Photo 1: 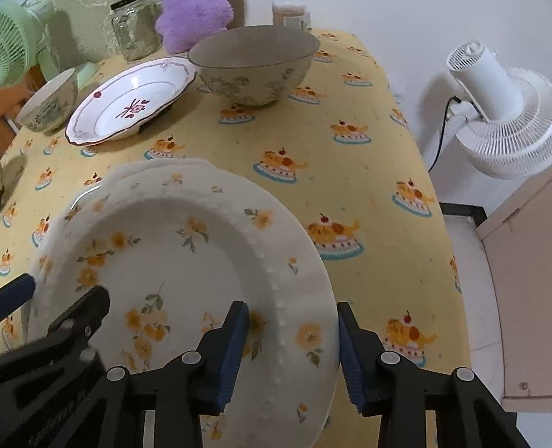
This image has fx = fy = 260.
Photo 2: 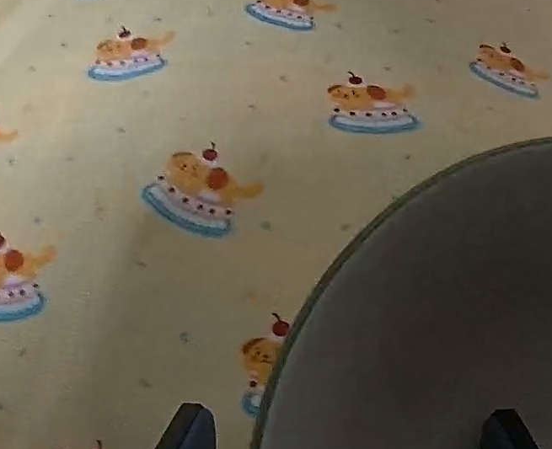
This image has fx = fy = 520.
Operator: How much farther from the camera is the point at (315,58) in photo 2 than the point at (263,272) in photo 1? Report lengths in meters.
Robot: 0.113 m
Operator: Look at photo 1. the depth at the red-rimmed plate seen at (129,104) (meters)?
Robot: about 0.272 m
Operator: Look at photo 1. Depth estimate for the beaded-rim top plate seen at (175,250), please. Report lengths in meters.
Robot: about 0.143 m
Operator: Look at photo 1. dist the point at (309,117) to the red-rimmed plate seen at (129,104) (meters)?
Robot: about 0.235 m
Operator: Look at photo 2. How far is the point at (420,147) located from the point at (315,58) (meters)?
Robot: about 0.065 m
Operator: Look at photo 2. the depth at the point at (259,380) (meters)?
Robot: about 0.161 m
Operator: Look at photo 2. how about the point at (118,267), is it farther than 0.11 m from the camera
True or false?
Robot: true
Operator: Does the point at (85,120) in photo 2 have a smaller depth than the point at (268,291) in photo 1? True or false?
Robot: false
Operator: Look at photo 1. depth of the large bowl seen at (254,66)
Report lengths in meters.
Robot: about 0.174 m
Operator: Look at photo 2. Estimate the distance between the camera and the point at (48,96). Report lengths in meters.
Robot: about 0.218 m
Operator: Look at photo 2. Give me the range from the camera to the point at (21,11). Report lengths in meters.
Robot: about 0.250 m
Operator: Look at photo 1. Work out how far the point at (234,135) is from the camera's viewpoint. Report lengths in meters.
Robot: about 0.231 m
